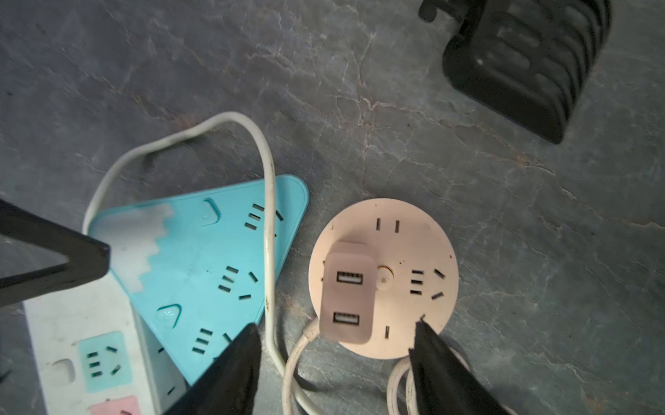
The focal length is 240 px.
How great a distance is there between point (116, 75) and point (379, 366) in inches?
12.23

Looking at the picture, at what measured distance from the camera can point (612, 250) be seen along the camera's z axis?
0.185 meters

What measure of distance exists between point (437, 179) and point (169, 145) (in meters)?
0.218

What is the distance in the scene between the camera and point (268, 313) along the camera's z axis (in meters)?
0.160

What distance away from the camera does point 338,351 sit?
0.621 feet

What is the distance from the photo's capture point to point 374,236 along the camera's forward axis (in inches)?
6.33

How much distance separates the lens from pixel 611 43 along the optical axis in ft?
0.612

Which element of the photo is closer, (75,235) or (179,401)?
(179,401)

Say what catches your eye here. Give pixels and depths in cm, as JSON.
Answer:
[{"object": "round socket", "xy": [408, 239], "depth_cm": 16.1}, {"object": "bench", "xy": [508, 202], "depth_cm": 18.7}, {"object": "pink plug", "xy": [346, 294], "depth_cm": 11.4}]

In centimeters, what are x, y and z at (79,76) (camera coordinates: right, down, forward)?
(-21.4, -10.4, 20.0)

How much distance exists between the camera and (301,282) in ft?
0.626

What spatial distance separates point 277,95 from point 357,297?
159 millimetres

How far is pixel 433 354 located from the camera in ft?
0.262

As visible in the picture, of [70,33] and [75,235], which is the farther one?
[70,33]

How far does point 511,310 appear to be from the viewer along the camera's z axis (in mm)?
186

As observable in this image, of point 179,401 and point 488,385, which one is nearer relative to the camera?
point 179,401

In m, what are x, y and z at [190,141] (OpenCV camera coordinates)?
(-0.117, -0.051, 0.196)

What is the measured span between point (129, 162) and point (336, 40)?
194mm
